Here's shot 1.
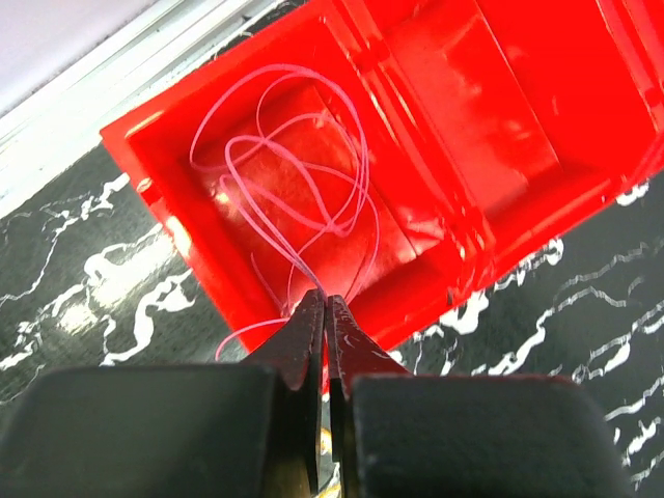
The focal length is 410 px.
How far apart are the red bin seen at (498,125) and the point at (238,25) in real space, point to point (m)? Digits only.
0.187
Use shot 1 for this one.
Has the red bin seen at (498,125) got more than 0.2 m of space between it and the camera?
Yes
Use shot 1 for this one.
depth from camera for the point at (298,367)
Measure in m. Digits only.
0.080
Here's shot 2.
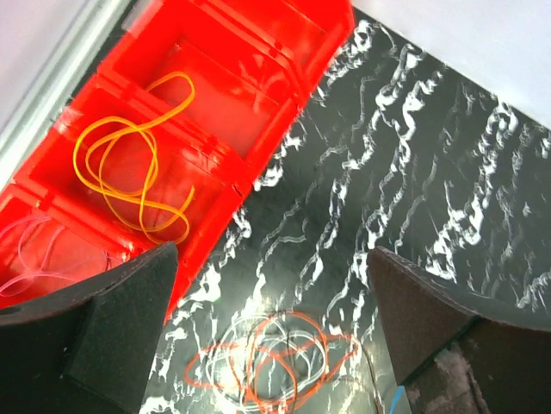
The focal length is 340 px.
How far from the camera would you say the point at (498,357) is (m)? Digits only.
0.062
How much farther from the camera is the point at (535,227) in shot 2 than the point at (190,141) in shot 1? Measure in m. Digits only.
0.253
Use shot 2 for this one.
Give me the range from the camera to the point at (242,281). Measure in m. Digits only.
0.393
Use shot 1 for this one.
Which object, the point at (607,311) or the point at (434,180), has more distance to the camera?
point at (607,311)
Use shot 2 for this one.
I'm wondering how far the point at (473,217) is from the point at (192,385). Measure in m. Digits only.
0.419
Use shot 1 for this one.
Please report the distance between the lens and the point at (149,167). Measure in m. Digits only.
0.179
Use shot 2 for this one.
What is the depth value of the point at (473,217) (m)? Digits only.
0.459
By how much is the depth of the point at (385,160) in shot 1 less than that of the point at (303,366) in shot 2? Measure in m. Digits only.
0.180
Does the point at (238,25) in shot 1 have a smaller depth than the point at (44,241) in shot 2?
Yes
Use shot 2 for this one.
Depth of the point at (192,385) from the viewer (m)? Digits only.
0.373
